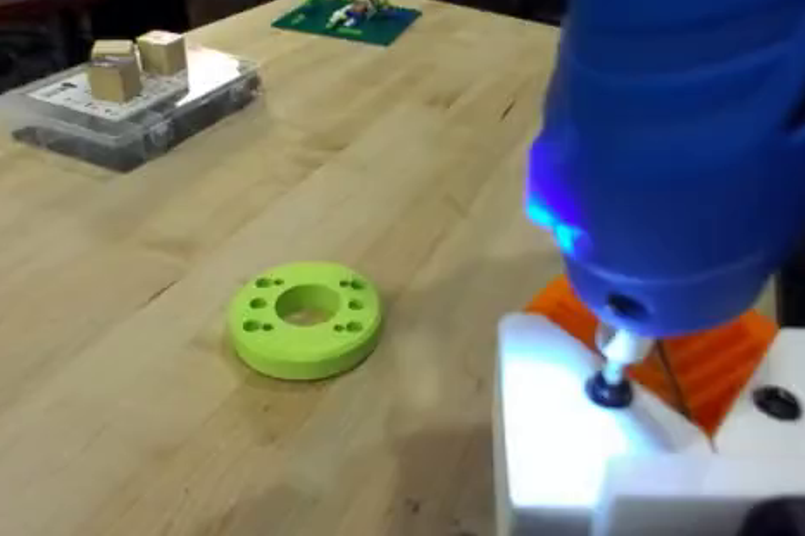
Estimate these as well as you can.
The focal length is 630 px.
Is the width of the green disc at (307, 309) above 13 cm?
no
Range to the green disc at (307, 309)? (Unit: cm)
39.5
